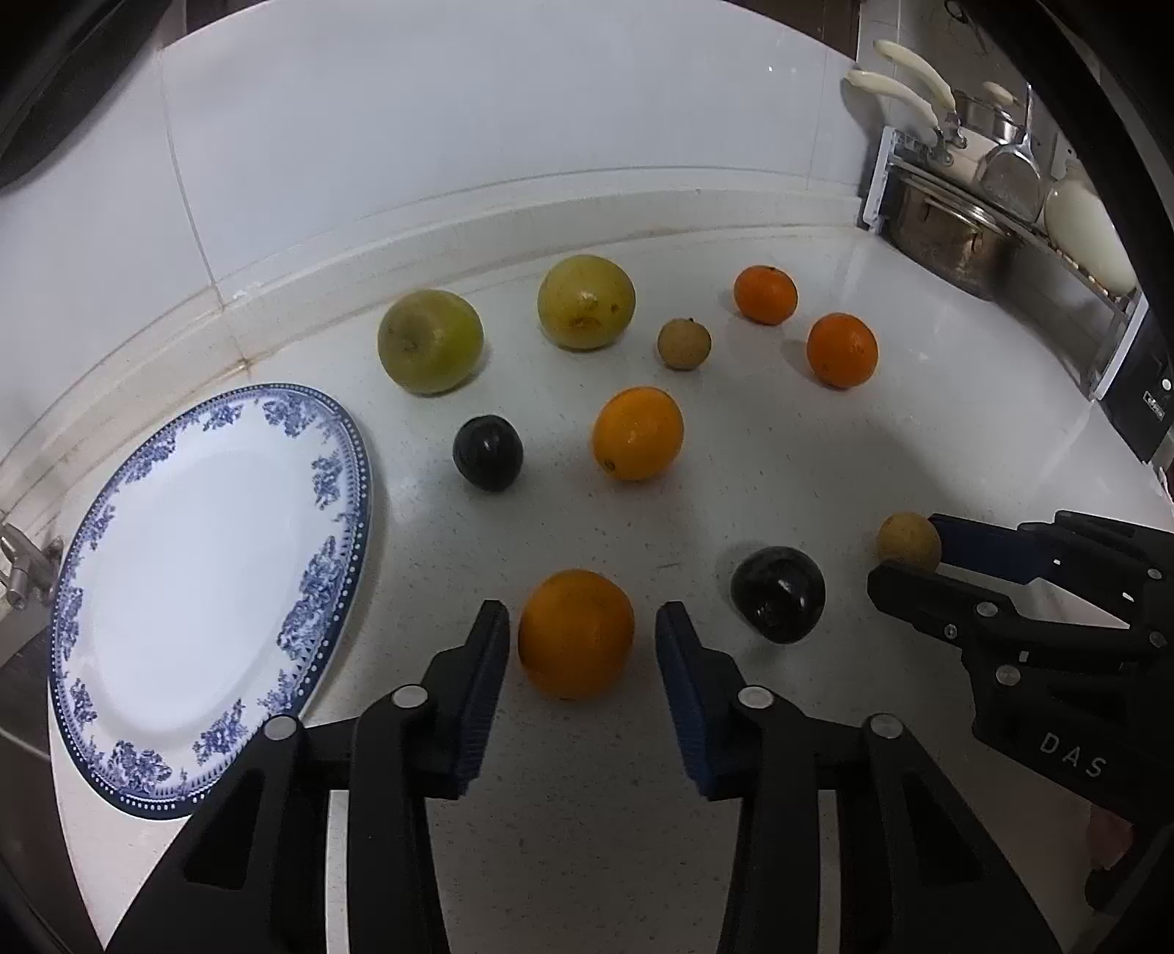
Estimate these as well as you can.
A tray lid slides in from the camera's right side. Which is hidden first: the dark fruit at (776, 588) or the orange at (577, 627)? Answer in JSON.
=> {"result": "the dark fruit"}
If you covered the half of the photo that does show the dark fruit at (776, 588), which half would stay visible, left or right? Answer in JSON.
=> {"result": "left"}
If this photo were rotated 180 degrees, which side would the blue-patterned plate at (210, 574) be on, left or right? Answer in JSON.
=> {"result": "right"}
